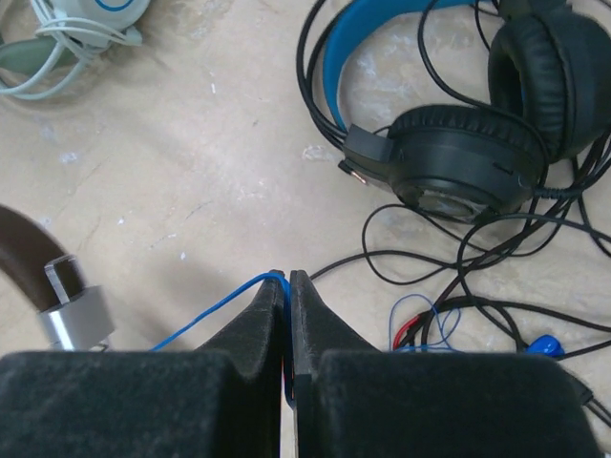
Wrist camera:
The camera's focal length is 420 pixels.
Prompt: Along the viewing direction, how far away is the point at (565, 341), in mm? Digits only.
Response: 323

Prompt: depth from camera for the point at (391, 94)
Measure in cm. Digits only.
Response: 35.6

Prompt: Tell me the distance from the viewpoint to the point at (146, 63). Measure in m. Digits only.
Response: 0.392

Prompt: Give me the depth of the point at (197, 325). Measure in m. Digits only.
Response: 0.369

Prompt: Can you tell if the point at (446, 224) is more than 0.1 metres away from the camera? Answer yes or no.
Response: Yes

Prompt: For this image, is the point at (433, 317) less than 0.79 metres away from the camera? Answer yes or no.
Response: Yes

